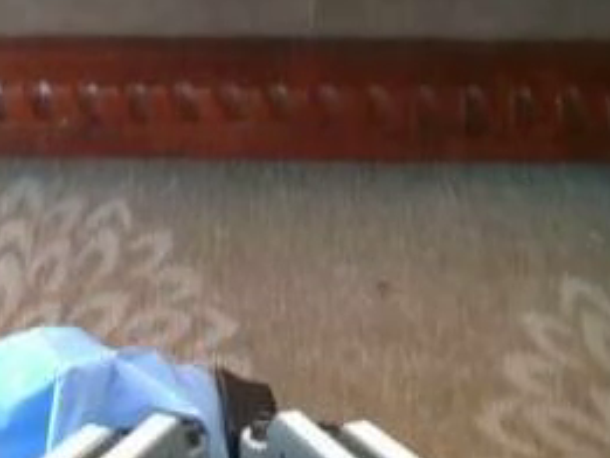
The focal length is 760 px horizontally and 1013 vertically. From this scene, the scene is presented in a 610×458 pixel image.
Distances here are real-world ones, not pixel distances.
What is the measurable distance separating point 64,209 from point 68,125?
123mm

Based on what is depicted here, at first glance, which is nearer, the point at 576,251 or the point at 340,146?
the point at 340,146

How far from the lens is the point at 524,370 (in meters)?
0.666

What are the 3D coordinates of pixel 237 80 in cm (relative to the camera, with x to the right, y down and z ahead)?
(-5.7, -9.1, 61.9)

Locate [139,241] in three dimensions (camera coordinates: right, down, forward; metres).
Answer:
(-0.156, 0.009, 0.702)

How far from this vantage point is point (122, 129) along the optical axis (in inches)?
24.37

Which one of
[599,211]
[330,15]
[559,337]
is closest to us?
[330,15]

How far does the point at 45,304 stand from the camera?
25.27 inches

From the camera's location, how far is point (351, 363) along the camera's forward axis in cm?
64.8

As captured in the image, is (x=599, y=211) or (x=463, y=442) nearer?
(x=463, y=442)

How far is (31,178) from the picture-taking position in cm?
73.4

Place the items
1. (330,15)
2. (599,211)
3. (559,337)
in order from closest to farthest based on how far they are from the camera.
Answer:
(330,15) < (559,337) < (599,211)

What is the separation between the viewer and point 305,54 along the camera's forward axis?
624mm

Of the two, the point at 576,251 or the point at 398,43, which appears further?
the point at 576,251

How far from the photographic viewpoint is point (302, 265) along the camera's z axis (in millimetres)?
707

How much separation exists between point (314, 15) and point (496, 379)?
26.4 cm

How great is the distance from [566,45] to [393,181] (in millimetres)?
197

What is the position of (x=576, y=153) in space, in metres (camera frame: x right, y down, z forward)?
(0.226, -0.050, 0.699)

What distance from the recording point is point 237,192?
0.755m

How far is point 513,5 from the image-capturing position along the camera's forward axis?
63.3 centimetres

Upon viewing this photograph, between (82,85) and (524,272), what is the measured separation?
41.3 cm

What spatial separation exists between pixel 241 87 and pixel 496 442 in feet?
0.927

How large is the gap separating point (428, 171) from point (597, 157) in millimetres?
159
